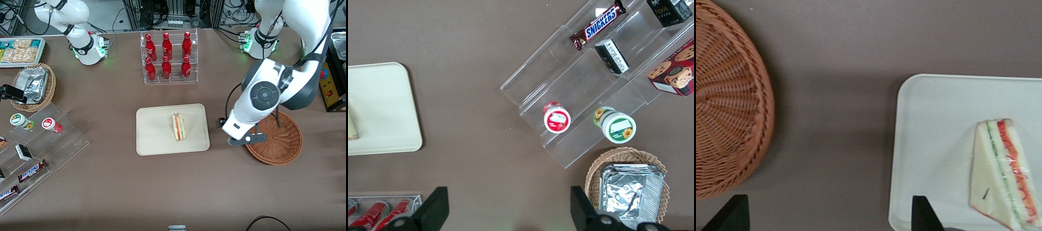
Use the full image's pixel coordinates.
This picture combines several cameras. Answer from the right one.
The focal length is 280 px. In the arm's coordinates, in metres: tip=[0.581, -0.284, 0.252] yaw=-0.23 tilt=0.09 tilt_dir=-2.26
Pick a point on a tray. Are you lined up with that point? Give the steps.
Tray: pixel (936, 150)
Going straight down, the gripper lands at: (850, 103)
Error right in the picture ≈ 0.130 m
Error up in the picture ≈ -0.072 m
Picture right, in the arm's axes = (cos(yaw), sin(yaw)) = (cos(-0.23), sin(-0.23)) = (0.974, -0.228)
Picture up, in the arm's axes = (-sin(yaw), cos(yaw)) = (0.228, 0.974)
Move = error right · picture right + error up · picture up = 0.130 · (0.974, -0.228) + (-0.072) · (0.228, 0.974) = (0.110, -0.100) m
Target = tip + move = (0.581, -0.284) + (0.110, -0.100) = (0.691, -0.384) m
Distance to move = √(0.110² + (-0.100)²) = 0.149 m
Lined up (within 0.02 m)? 0.149 ≥ 0.02, so no
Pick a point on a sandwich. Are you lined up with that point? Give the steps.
Sandwich: pixel (1004, 178)
Going straight down, the gripper lands at: (850, 103)
Error right in the picture ≈ 0.203 m
Error up in the picture ≈ -0.086 m
Picture right, in the arm's axes = (cos(yaw), sin(yaw)) = (cos(-0.23), sin(-0.23)) = (0.974, -0.228)
Picture up, in the arm's axes = (-sin(yaw), cos(yaw)) = (0.228, 0.974)
Move = error right · picture right + error up · picture up = 0.203 · (0.974, -0.228) + (-0.086) · (0.228, 0.974) = (0.178, -0.130) m
Target = tip + move = (0.581, -0.284) + (0.178, -0.130) = (0.759, -0.414) m
Distance to move = √(0.178² + (-0.130)²) = 0.220 m
Lined up (within 0.02 m)? 0.220 ≥ 0.02, so no
